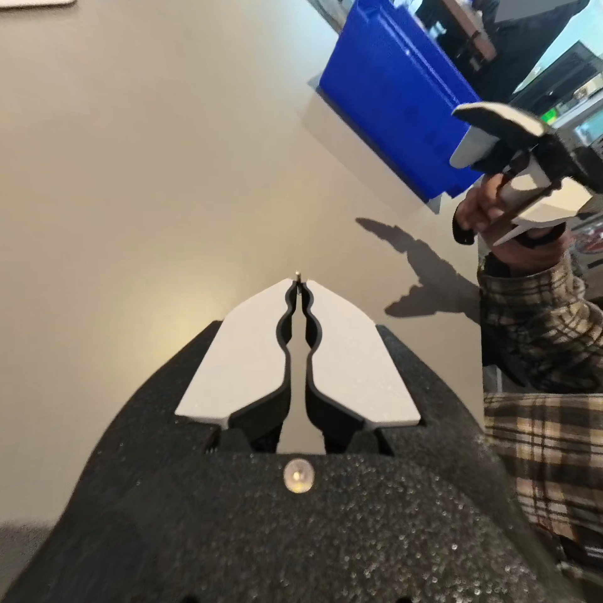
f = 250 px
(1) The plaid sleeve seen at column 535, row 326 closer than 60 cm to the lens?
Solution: yep
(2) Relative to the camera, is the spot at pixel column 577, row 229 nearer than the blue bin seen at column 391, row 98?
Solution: nope
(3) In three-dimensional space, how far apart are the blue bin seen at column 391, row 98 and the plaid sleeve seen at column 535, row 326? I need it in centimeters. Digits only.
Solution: 37.9
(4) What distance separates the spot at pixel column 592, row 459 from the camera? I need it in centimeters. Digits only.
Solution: 26.1
